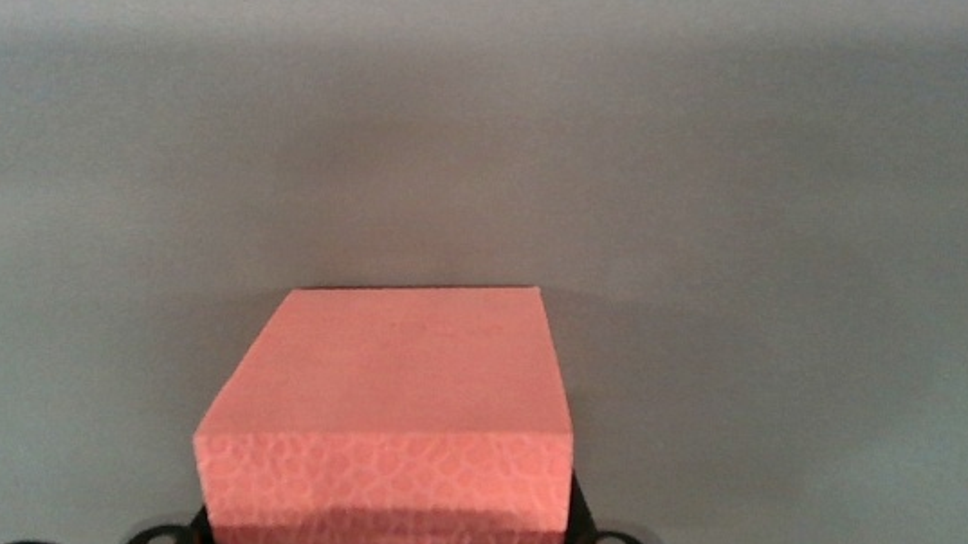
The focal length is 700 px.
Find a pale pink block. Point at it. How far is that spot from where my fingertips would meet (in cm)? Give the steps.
Where the fingertips would meet: pixel (407, 500), depth ~ 16.4 cm
Pale pink block: pixel (383, 445), depth ~ 10.9 cm
Ahead = object depth - fingertip depth = 10.9 - 16.4 = -5.5 cm
Right of the fingertips ~ 0.0 cm
Down from the fingertips ~ -3.0 cm
Total distance = sqrt(ahead**2 + right**2 + down**2) = sqrt((-5.5)**2 + 0.0**2 + (-3.0)**2) = 6.3 cm
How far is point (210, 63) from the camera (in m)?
0.143
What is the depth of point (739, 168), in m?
0.150
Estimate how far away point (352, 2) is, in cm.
13.7
